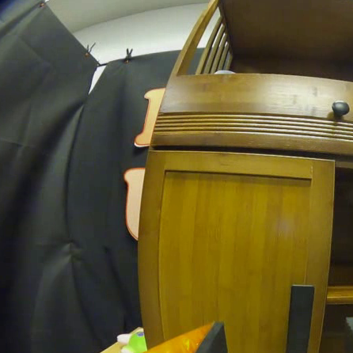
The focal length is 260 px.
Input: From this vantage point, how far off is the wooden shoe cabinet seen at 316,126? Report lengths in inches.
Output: Close to 12.5 in.
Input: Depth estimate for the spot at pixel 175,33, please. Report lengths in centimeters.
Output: That's 116.9 cm.
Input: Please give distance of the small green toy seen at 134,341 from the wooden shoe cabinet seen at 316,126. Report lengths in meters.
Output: My estimate is 0.705 m.
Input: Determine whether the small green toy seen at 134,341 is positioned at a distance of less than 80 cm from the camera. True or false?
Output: True
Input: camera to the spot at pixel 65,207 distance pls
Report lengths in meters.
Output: About 0.924 m.
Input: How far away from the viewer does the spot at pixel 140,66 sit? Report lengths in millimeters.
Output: Approximately 1146 mm.
